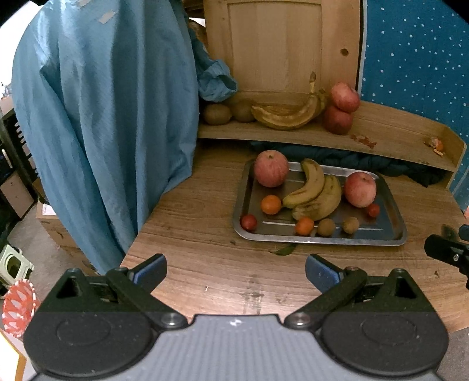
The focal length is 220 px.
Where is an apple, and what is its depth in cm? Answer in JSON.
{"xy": [271, 168], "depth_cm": 38.5}
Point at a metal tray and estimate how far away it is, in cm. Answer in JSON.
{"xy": [394, 218], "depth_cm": 34.0}
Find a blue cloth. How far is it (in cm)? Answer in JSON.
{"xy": [103, 132], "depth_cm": 25.7}
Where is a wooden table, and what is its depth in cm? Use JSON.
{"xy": [190, 264], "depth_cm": 33.2}
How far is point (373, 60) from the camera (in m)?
0.34
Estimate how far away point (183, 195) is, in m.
0.43
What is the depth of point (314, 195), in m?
0.38
